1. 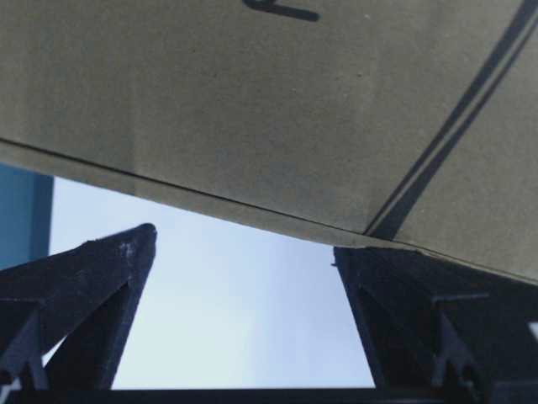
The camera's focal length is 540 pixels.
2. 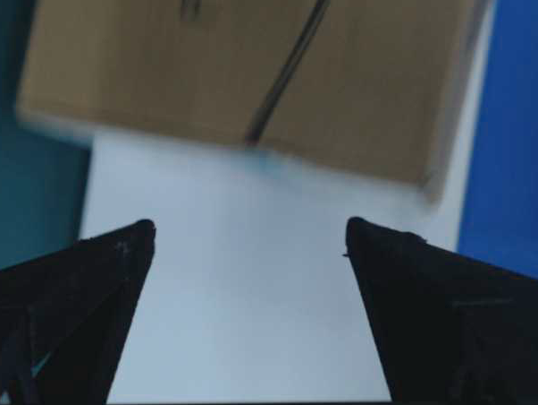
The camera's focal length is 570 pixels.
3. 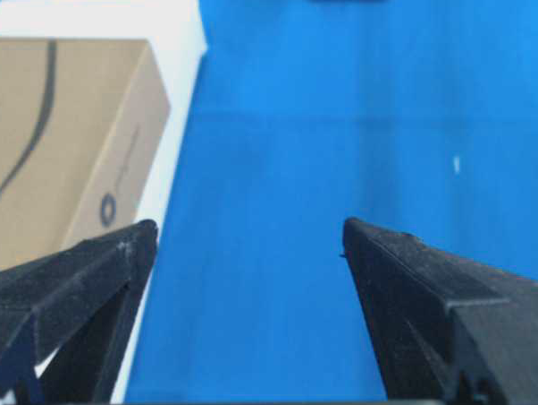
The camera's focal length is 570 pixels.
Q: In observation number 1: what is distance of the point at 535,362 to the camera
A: ~7.4 cm
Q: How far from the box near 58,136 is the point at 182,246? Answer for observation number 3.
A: ~14.7 cm
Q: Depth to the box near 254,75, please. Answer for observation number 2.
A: ~25.9 cm
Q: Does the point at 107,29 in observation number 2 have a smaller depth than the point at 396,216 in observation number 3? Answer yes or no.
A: yes
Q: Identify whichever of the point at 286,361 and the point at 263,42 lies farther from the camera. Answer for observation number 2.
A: the point at 286,361
